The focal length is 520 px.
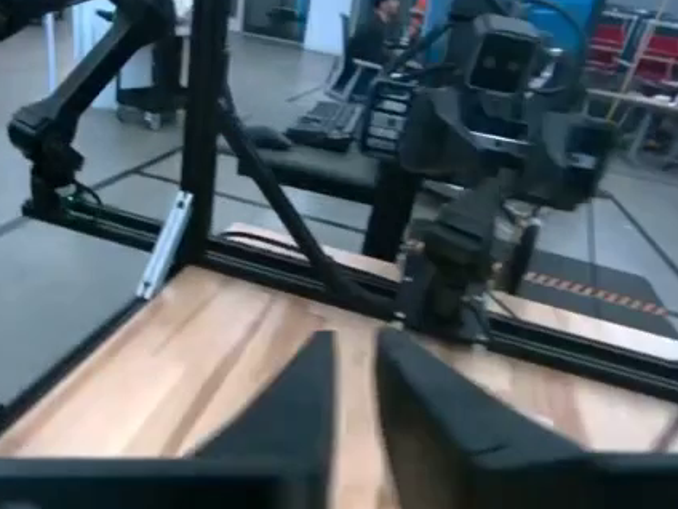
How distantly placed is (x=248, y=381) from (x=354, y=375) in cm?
12.4

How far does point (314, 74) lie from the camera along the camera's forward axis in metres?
4.577

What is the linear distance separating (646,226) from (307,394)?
4776 millimetres

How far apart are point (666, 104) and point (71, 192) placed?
5104 mm

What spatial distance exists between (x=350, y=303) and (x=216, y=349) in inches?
8.16

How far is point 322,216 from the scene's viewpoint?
9.743 ft

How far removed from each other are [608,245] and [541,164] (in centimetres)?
368.5

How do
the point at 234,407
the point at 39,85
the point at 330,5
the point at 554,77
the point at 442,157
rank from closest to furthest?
1. the point at 442,157
2. the point at 234,407
3. the point at 554,77
4. the point at 39,85
5. the point at 330,5

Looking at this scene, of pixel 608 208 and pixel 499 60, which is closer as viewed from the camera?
pixel 499 60

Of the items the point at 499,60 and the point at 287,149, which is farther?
the point at 287,149

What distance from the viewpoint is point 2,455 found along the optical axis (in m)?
0.404

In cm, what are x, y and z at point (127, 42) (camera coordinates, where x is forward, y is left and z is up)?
(72.9, 30.5, 30.5)

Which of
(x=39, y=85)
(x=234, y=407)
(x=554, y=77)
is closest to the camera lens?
(x=234, y=407)

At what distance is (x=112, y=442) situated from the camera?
1.444 feet

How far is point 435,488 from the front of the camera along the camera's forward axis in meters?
0.069

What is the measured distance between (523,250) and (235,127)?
101.7 cm

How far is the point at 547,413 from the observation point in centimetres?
60.7

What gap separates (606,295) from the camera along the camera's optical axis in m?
2.936

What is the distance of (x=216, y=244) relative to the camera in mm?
771

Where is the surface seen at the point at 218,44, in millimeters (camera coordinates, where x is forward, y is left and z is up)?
(608, 144, 248)

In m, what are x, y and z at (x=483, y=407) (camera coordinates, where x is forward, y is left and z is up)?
(0.071, -0.019, -0.021)

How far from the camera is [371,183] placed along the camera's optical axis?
3.465 ft
